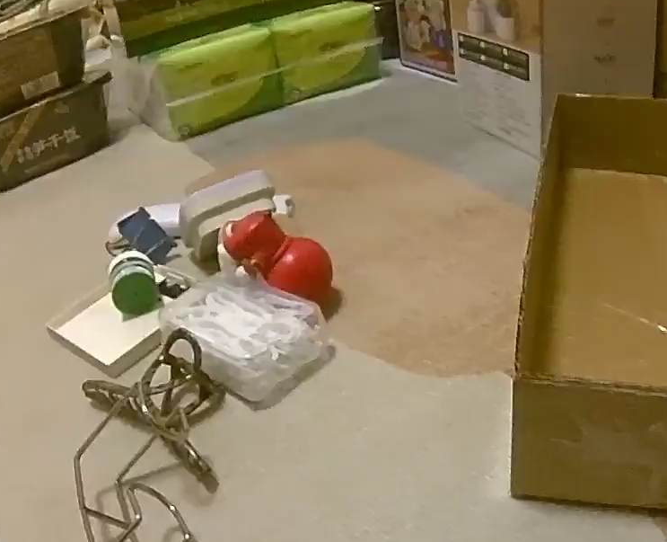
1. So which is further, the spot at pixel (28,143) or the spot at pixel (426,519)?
spot at pixel (28,143)
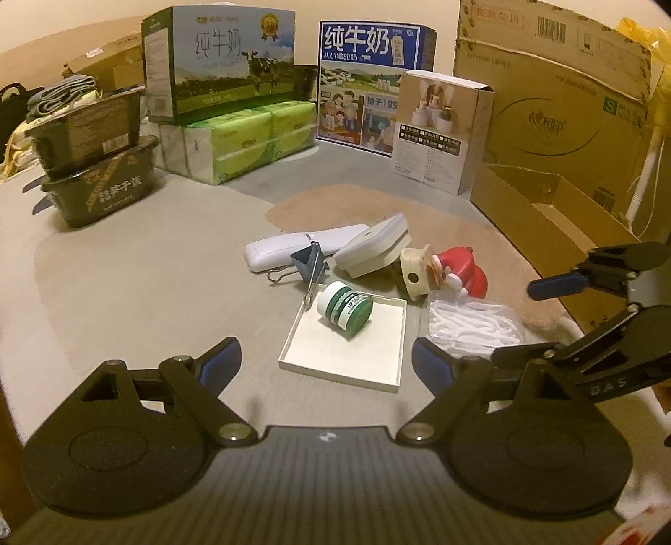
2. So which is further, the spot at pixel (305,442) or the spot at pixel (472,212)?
spot at pixel (472,212)
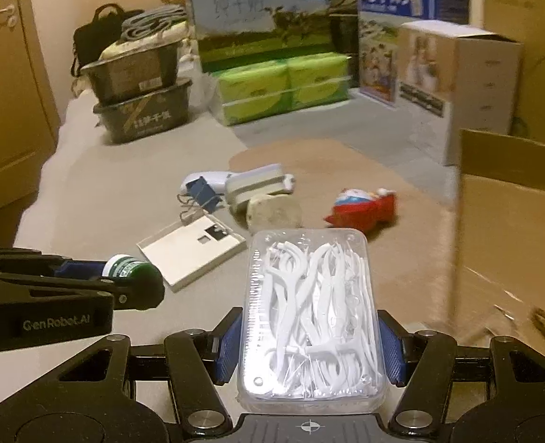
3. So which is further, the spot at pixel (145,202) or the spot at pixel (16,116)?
spot at pixel (16,116)
